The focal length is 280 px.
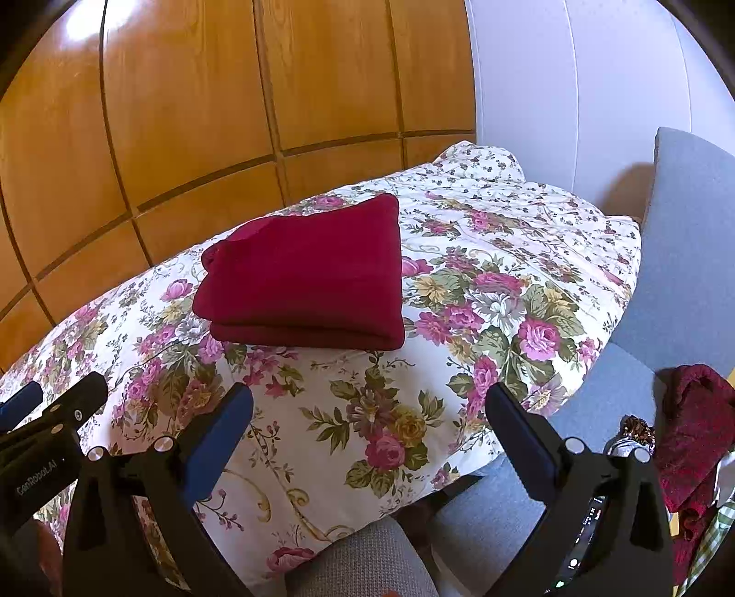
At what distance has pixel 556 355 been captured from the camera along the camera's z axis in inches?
9.76

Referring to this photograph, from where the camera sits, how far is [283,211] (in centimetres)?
59.2

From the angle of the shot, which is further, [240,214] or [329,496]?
[240,214]

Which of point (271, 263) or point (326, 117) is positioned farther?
point (326, 117)

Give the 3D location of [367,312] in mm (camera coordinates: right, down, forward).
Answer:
(3, 1, 251)

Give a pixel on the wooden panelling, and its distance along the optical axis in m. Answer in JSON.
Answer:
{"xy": [184, 115], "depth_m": 0.413}

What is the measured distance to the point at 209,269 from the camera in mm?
271

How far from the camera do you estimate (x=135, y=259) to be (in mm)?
510

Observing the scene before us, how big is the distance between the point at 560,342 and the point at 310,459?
0.894 feet

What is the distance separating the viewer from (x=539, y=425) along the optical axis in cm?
7.3

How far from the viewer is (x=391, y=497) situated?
0.197m

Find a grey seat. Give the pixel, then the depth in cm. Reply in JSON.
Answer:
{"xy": [597, 381], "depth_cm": 38.0}

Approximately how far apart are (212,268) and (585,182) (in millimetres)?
982

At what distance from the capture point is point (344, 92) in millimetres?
574

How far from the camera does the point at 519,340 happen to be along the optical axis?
268 mm

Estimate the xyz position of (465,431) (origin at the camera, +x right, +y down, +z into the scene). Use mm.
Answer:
(92, 110, 231)

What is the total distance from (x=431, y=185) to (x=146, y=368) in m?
0.718

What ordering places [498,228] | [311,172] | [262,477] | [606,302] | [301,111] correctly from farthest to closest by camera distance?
[311,172] > [301,111] > [498,228] > [606,302] > [262,477]

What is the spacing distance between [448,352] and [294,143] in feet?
2.020
